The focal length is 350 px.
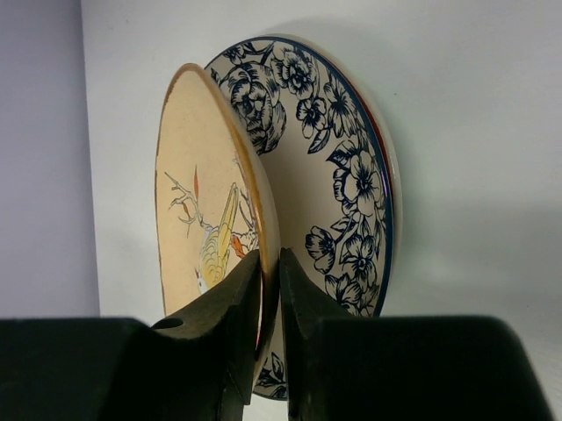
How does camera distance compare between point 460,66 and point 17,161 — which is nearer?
point 460,66

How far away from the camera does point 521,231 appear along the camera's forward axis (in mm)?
146

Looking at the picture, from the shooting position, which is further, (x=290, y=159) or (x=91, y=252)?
(x=91, y=252)

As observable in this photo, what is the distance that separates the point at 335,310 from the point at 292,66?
0.453ft

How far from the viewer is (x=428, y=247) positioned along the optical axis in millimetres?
176

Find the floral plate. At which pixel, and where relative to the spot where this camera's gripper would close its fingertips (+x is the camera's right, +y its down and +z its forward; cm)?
(338, 175), offset (3.3, -3.7, 2.1)

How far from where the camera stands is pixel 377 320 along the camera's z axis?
0.03 m

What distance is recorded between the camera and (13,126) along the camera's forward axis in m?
0.52

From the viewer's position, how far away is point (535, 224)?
14.3cm

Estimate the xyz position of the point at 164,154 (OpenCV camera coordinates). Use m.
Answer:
(-0.086, -0.042, 0.251)

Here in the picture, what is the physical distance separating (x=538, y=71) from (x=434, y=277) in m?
0.10

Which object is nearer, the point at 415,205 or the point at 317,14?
the point at 415,205

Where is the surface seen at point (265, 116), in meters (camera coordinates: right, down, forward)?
(-0.010, -0.058, 0.209)

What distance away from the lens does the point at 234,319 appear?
8.1cm

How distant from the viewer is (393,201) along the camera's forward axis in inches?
5.61

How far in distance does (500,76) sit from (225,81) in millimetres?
153

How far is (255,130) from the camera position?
21.7 centimetres

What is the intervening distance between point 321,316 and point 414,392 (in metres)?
0.05
